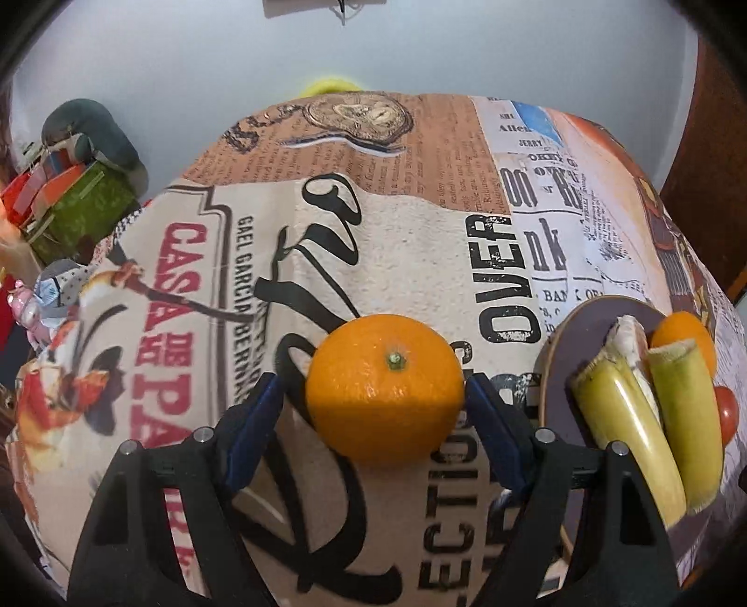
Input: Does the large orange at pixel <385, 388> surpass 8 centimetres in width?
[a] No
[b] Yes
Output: [a]
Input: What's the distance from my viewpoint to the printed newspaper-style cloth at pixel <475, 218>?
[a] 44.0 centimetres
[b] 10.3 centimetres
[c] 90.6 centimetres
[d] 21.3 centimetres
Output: [d]
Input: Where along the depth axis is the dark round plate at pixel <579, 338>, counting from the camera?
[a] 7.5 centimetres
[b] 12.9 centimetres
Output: [b]
